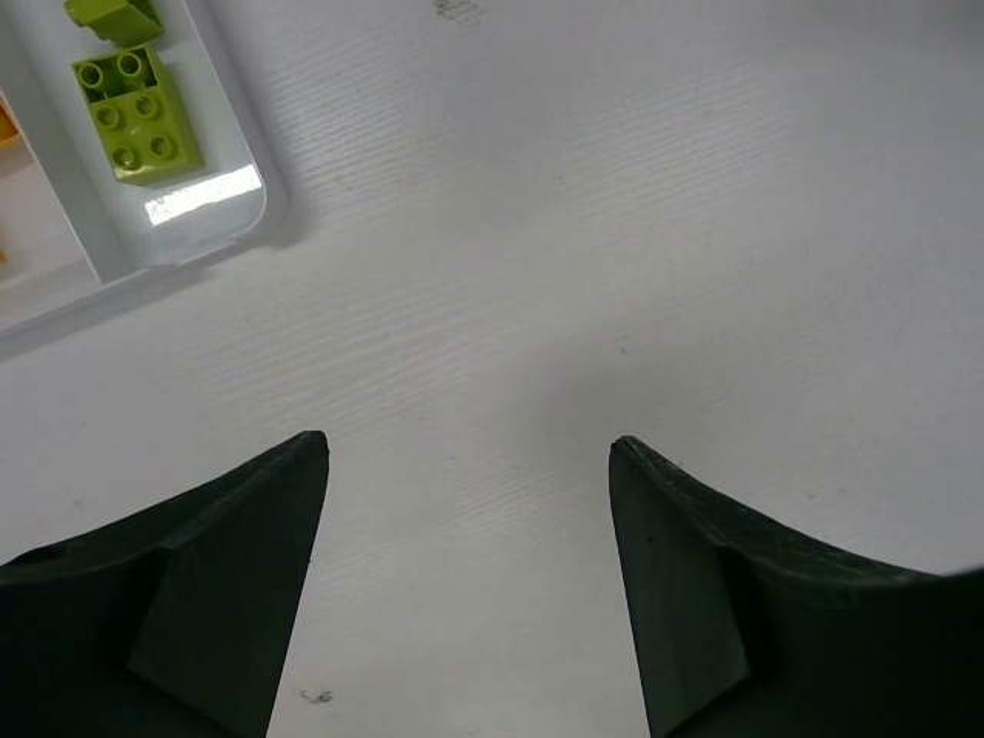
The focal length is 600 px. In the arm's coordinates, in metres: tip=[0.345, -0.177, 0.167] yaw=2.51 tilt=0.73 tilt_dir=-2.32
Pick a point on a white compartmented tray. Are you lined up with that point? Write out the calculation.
White compartmented tray: pixel (83, 237)
Where the gripper would land, going straight down: (445, 365)
Offset right in the picture: about -0.148 m
Offset up in the picture: about 0.059 m
Picture right, in the arm's axes = (cos(yaw), sin(yaw)) = (cos(2.51), sin(2.51)) = (-0.807, 0.590)
Picture up, in the arm's axes = (-sin(yaw), cos(yaw)) = (-0.590, -0.807)
Move = offset right * picture right + offset up * picture up = -0.148 * (-0.807, 0.590) + 0.059 * (-0.590, -0.807) = (0.085, -0.135) m
Target = tip + move = (0.345, -0.177) + (0.085, -0.135) = (0.430, -0.312) m
Distance to move = sqrt(0.085^2 + (-0.135)^2) = 0.160 m
Lined up (within 0.02 m)? 0.160 >= 0.02, so no
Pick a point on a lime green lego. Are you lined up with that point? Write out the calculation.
Lime green lego: pixel (131, 93)
Where the gripper would land, going straight down: (445, 365)
Offset right in the picture: about -0.126 m
Offset up in the picture: about 0.116 m
Picture right, in the arm's axes = (cos(yaw), sin(yaw)) = (cos(2.51), sin(2.51)) = (-0.807, 0.590)
Picture up, in the arm's axes = (-sin(yaw), cos(yaw)) = (-0.590, -0.807)
Move = offset right * picture right + offset up * picture up = -0.126 * (-0.807, 0.590) + 0.116 * (-0.590, -0.807) = (0.033, -0.168) m
Target = tip + move = (0.345, -0.177) + (0.033, -0.168) = (0.378, -0.345) m
Distance to move = sqrt(0.033^2 + (-0.168)^2) = 0.171 m
Lined up (within 0.02 m)? 0.171 >= 0.02, so no
